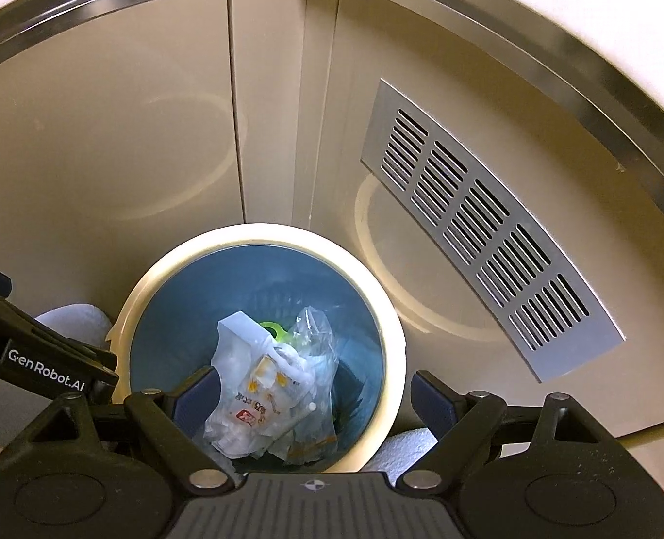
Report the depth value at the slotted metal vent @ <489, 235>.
roughly 226 millimeters

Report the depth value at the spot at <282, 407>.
roughly 446 millimeters

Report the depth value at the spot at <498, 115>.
roughly 178 millimeters

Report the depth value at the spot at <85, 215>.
roughly 278 millimeters

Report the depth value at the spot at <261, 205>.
roughly 441 millimeters

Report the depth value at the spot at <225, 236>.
roughly 364 millimeters

